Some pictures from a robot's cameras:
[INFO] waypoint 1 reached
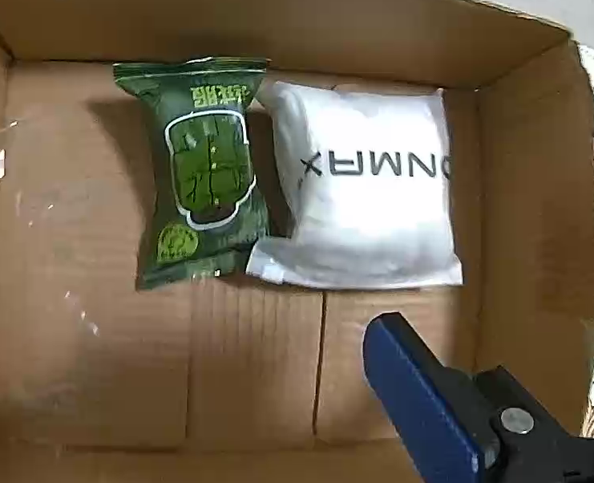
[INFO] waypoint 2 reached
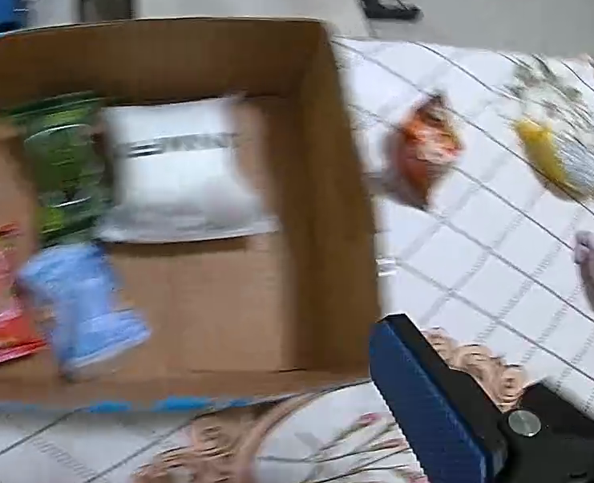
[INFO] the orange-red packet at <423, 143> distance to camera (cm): 41
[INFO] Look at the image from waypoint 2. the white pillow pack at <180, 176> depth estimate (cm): 34
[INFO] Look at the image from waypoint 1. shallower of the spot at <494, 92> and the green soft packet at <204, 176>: green soft packet at <204, 176>
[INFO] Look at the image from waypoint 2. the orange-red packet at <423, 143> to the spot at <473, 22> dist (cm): 132
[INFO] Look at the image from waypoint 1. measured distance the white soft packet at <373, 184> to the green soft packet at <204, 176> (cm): 9
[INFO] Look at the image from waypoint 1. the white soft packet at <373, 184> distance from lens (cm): 25
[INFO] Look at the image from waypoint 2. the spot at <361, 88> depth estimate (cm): 46
